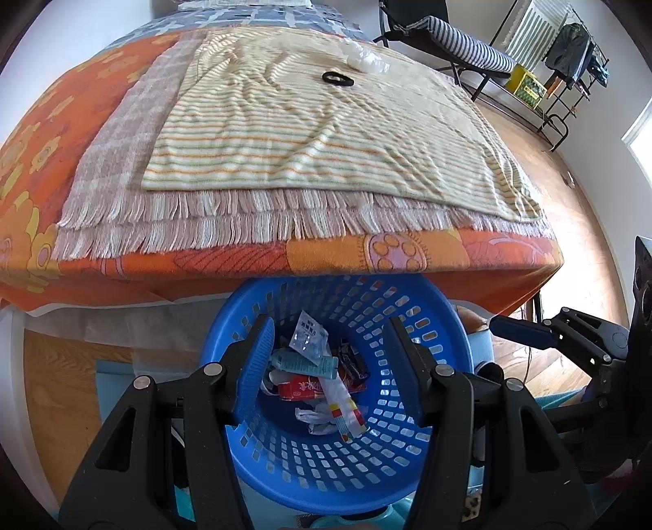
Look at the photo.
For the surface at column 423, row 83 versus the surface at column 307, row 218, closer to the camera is the surface at column 307, row 218.
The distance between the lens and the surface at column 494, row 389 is 66 mm.
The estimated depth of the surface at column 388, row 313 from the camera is 304 mm.
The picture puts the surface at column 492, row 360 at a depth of 483 mm.
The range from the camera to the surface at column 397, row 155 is 223 mm.
